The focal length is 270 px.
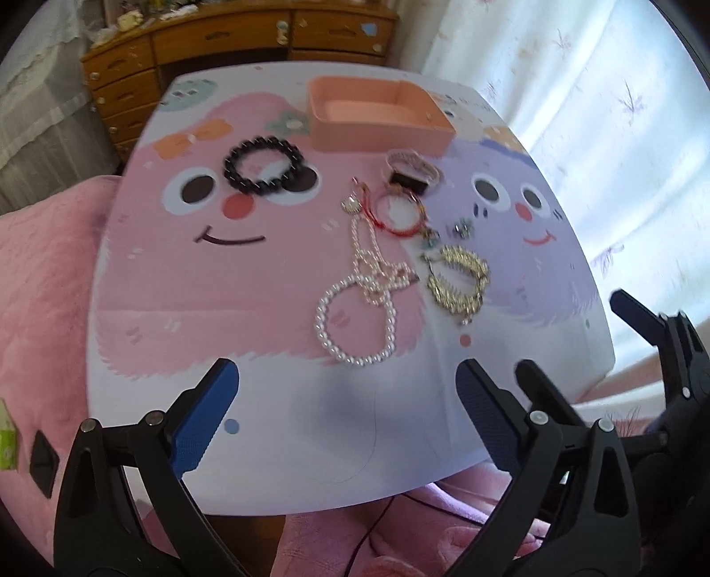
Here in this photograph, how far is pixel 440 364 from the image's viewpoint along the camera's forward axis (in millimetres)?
227

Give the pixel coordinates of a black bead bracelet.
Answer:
(262, 167)

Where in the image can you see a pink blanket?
(40, 289)

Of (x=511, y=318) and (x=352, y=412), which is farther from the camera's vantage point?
(x=511, y=318)

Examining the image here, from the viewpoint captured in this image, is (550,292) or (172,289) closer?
(172,289)

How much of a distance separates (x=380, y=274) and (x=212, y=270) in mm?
156

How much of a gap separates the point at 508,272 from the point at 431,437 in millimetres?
203

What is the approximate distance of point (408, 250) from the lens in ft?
0.879

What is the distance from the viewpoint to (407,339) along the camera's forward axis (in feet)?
0.759

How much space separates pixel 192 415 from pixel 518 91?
665 mm

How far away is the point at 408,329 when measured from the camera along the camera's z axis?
0.235 metres

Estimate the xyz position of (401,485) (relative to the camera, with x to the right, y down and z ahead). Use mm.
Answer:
(45, 175, 178)

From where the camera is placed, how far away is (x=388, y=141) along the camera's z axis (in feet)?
0.999

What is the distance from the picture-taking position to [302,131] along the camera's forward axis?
0.319 meters

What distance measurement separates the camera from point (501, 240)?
29.9 cm

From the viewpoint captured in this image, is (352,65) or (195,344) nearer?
(195,344)

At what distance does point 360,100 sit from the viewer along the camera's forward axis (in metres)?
0.362

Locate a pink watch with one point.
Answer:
(413, 171)

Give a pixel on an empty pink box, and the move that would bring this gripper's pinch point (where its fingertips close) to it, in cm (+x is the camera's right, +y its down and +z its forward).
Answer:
[377,113], offset (4.5, -28.3, 22.7)

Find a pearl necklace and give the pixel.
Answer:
[360,302]

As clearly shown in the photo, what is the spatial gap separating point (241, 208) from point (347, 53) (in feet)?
2.867

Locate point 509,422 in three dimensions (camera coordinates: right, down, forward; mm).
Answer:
(52, 46, 67)

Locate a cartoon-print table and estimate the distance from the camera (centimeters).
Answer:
[155,311], 20.2 centimeters
